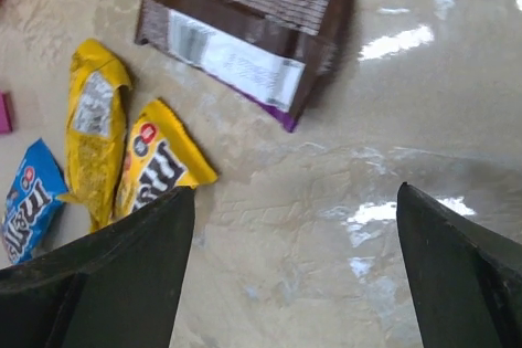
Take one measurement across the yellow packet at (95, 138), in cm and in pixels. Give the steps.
Actual size ~ 11.1 cm
Endpoints: (90, 213), (103, 47)
Size in the image = sqrt((103 - 90)**2 + (213 - 47)**2) = 167 px
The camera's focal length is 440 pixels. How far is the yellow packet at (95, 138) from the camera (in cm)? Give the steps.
Depth = focal length * actual size / size in the image = 440 * 11.1 / 167 = 29.2 cm
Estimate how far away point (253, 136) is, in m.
0.222
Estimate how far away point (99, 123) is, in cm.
27.0
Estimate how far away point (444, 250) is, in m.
0.103
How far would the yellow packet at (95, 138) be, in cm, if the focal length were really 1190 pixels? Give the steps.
Depth = focal length * actual size / size in the image = 1190 * 11.1 / 167 = 79.1 cm
